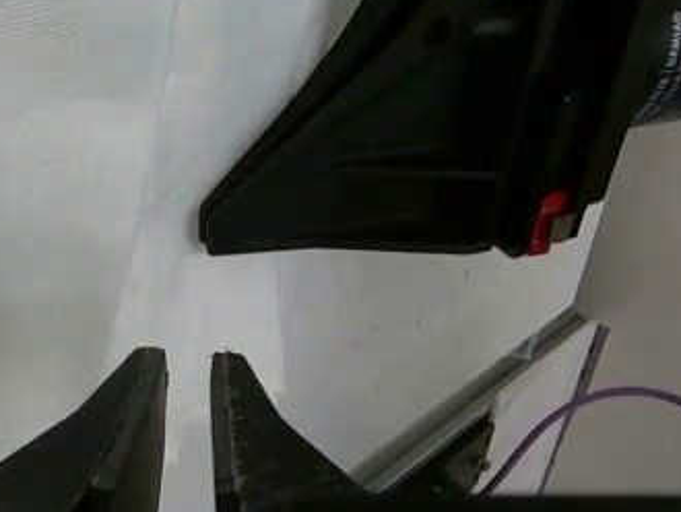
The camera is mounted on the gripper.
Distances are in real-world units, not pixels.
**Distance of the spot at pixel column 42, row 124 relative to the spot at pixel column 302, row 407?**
235 millimeters.

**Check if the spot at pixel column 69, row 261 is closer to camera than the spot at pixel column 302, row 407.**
Yes.

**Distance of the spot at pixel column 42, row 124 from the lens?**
222 millimeters.

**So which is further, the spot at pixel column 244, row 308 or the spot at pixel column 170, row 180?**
The spot at pixel column 244, row 308.

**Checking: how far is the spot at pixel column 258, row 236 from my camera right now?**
235 millimeters.

